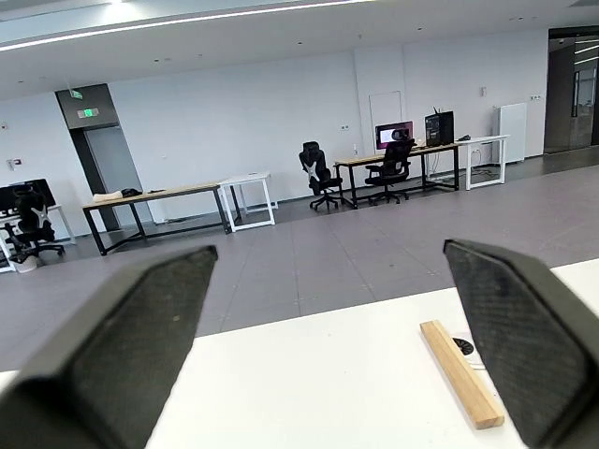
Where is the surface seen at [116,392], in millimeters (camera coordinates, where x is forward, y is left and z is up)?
(53, 37, -29)

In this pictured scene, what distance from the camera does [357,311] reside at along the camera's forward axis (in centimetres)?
45.0

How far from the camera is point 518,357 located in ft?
0.20

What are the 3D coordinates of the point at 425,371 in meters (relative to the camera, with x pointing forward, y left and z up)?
(0.321, -0.122, -0.151)

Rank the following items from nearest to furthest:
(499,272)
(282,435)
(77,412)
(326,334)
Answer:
(77,412), (499,272), (282,435), (326,334)

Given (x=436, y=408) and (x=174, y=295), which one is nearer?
(x=174, y=295)

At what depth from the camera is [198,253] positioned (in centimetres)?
8.4

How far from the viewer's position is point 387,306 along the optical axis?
45.3cm

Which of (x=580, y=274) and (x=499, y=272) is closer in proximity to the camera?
(x=499, y=272)

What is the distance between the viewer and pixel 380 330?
1.306 ft

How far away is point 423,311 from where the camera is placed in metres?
0.42

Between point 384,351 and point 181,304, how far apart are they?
33.3 centimetres

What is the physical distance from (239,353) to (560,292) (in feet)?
1.30

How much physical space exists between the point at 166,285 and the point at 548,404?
0.08 m

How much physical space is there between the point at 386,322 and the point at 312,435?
7.51 inches

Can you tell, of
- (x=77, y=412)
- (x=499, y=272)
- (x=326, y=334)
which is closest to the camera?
(x=77, y=412)

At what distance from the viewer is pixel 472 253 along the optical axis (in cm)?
7.8

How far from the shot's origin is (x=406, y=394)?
0.30m

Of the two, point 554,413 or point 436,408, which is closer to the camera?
point 554,413

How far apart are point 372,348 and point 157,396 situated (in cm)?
33.8

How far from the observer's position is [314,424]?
27.8 centimetres

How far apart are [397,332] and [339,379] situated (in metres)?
0.11

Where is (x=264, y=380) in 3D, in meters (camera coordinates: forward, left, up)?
(0.339, 0.063, -0.170)
